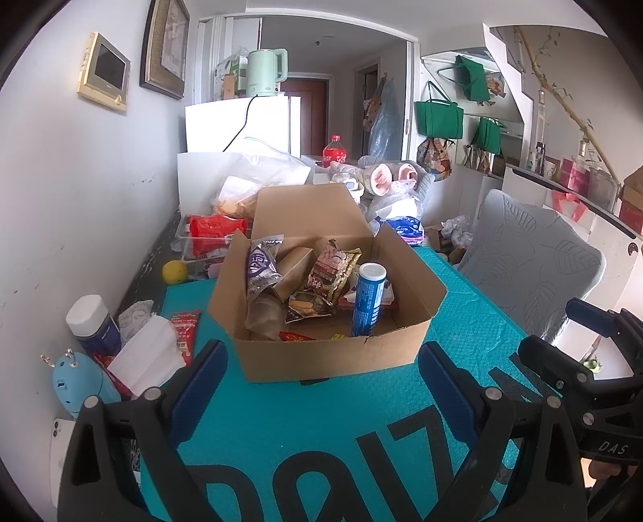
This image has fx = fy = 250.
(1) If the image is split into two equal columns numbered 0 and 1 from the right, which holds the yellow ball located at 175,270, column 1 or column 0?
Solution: Column 1.
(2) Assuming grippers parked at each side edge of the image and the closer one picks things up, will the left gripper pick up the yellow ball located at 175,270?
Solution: Yes.
